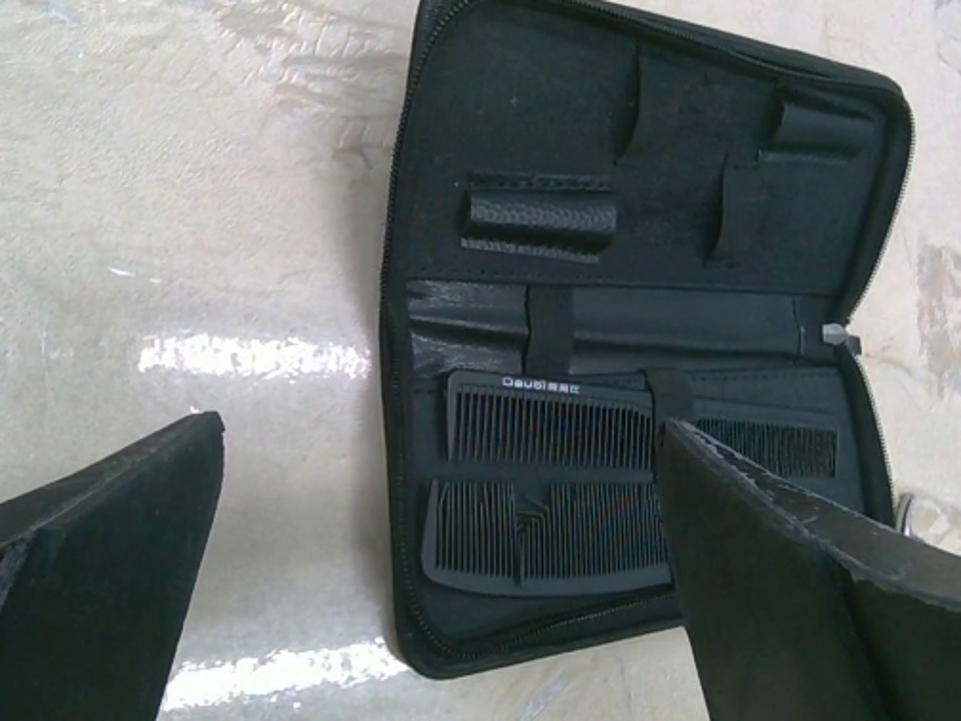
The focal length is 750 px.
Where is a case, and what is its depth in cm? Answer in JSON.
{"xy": [616, 100], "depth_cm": 23.9}
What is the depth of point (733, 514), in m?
0.10
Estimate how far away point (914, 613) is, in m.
0.06
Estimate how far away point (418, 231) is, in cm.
22.6
